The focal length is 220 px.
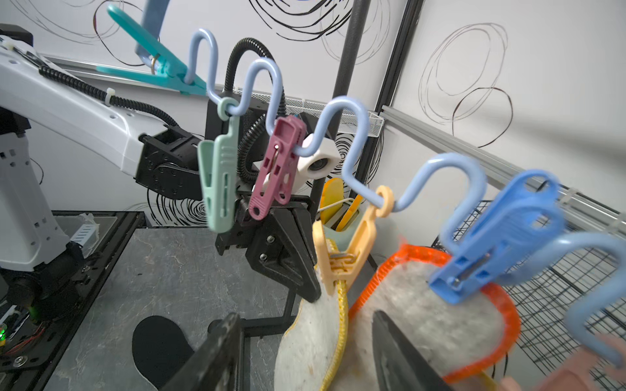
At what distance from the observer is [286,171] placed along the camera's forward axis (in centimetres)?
11.4

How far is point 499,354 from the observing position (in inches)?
3.49

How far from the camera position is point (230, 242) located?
20.6 cm

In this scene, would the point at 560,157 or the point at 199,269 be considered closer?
the point at 560,157

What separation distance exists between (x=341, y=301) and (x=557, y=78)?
0.481m

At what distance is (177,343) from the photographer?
1.391 ft

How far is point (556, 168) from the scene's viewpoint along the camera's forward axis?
33.8 centimetres

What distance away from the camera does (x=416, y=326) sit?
104 mm

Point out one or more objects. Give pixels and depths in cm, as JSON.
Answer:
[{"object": "cream peg", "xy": [345, 260], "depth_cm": 12.4}, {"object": "orange-edged insole", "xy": [440, 314], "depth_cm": 9.6}, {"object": "blue peg", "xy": [491, 243], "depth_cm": 7.8}]

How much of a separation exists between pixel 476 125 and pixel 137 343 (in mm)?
785

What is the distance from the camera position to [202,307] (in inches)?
19.48

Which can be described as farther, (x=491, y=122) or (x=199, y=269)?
(x=199, y=269)

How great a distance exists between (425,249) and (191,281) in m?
0.583

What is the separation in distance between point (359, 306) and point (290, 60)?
2.043 feet

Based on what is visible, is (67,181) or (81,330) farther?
(67,181)

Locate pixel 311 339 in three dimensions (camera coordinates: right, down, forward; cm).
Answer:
(0.4, 10.4, 16.8)

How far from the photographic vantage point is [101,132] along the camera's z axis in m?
0.234

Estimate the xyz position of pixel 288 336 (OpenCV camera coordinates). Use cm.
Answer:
(-1.7, 12.0, 19.9)
